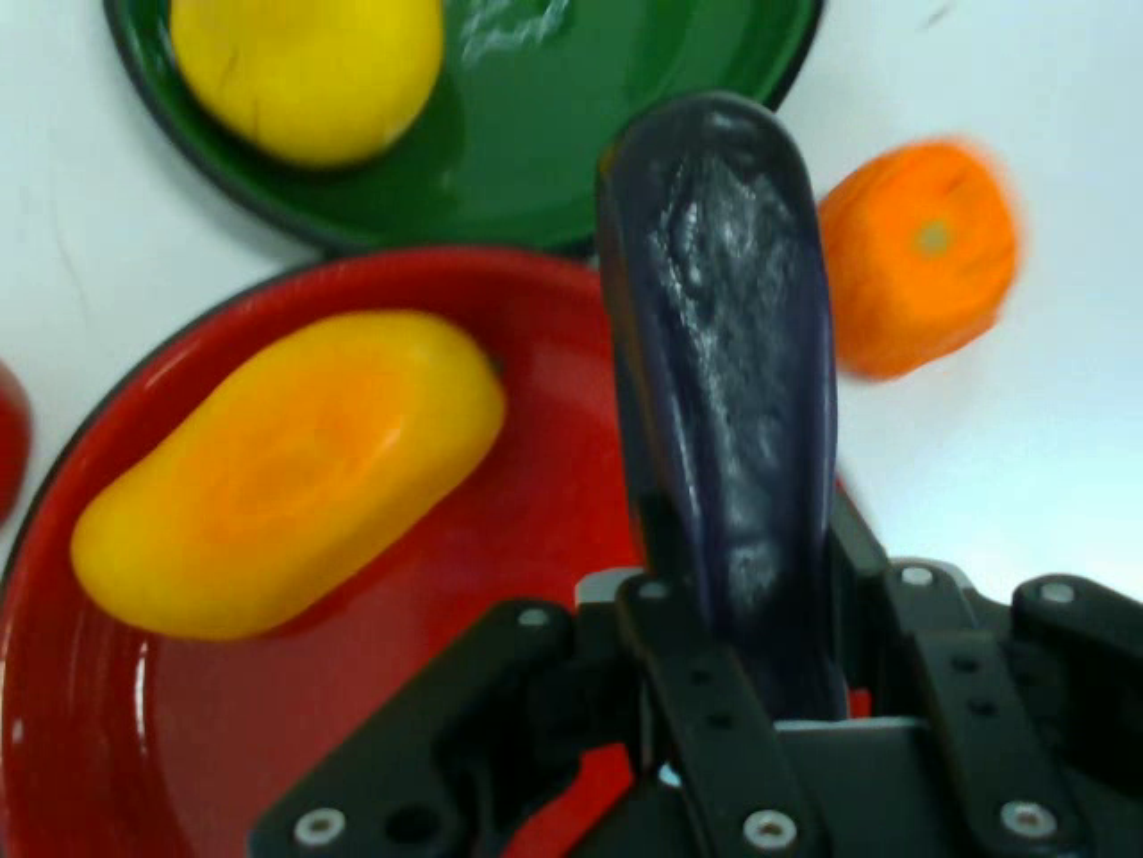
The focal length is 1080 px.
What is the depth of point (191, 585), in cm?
26.7
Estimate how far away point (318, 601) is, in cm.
30.9
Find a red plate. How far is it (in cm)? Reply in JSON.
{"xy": [149, 746], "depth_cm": 30.0}
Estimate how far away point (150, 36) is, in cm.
30.1
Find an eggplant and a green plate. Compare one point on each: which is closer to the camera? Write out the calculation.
Eggplant: at (711, 269), depth: about 16.8 cm
Green plate: at (545, 75), depth: about 33.3 cm
Compare the depths: 16.8 < 33.3
Answer: eggplant
